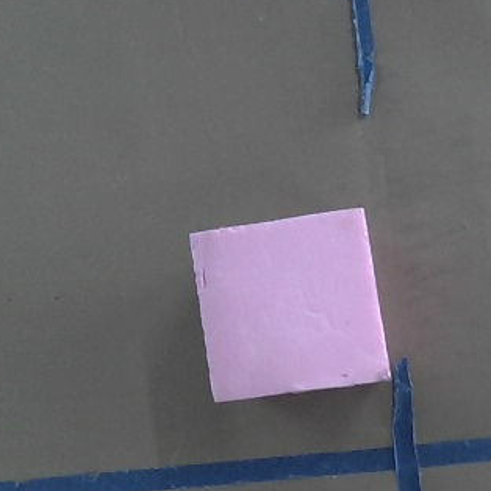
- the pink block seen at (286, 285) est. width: 61 millimeters.
